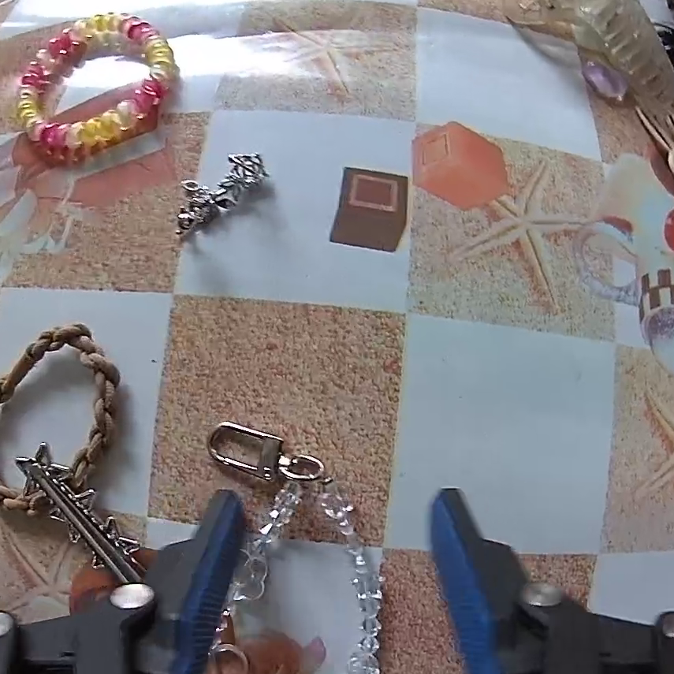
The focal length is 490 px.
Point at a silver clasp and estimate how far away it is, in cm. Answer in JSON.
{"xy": [269, 461], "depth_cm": 12.6}
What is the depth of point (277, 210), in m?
0.134
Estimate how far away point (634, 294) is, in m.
0.131
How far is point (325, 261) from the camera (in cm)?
13.3
